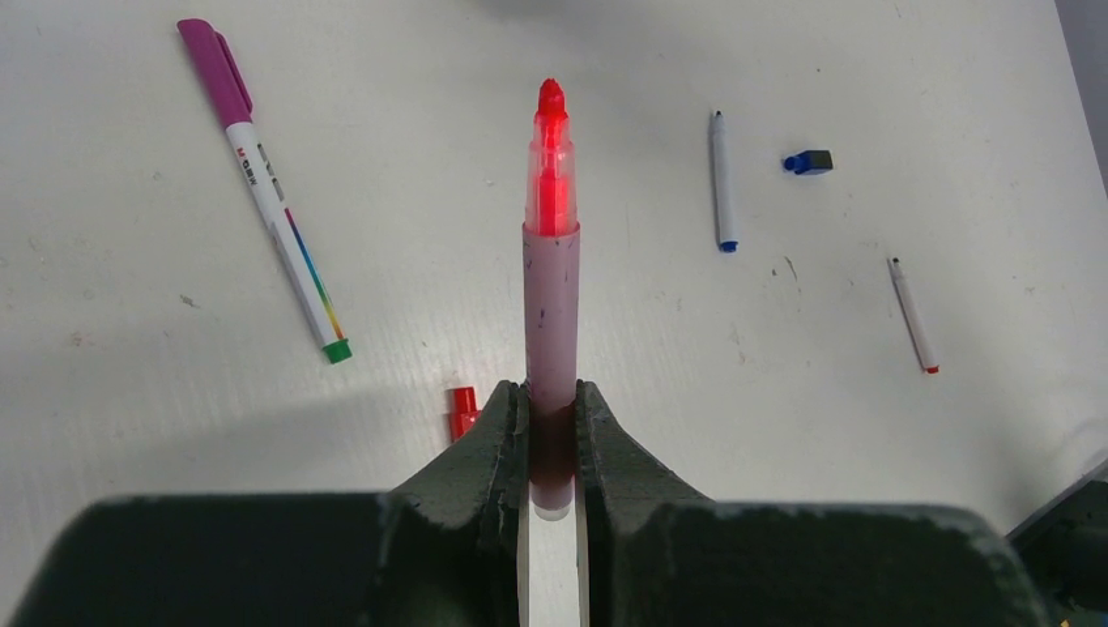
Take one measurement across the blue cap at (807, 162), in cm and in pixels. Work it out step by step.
True span ≈ 3.2 cm
Edges: (783, 165), (831, 160)
Span in the image = √((831 − 783)² + (165 − 160)²) = 48 px
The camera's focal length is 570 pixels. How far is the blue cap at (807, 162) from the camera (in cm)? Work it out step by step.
Distance = focal length × true span ÷ span in the image = 570 × 3.2 ÷ 48 = 38.0 cm
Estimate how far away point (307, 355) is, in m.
0.224
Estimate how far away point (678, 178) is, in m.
0.322
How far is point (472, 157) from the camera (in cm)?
26.7
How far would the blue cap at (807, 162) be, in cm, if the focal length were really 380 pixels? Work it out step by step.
Distance = focal length × true span ÷ span in the image = 380 × 3.2 ÷ 48 = 25.3 cm
